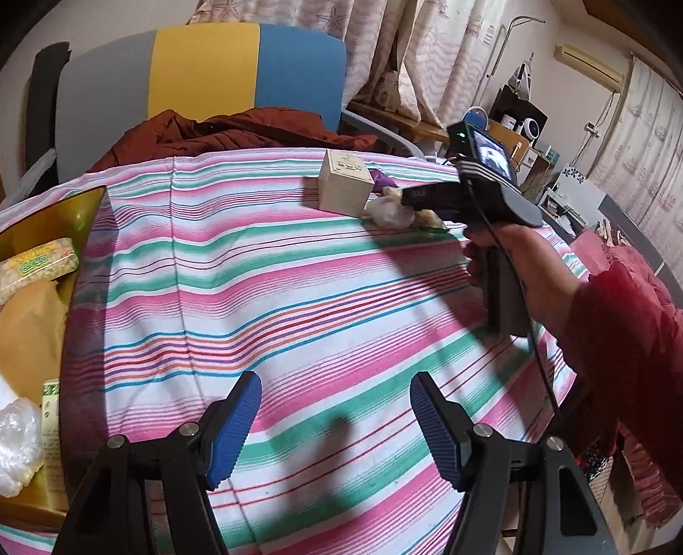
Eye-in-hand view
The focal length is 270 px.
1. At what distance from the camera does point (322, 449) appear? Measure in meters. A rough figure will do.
Estimated at 0.13 m.
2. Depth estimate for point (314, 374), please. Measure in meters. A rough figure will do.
That's 0.16 m.
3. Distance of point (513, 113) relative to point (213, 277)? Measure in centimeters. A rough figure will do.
It comes to 269 cm.
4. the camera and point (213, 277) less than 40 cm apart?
Yes
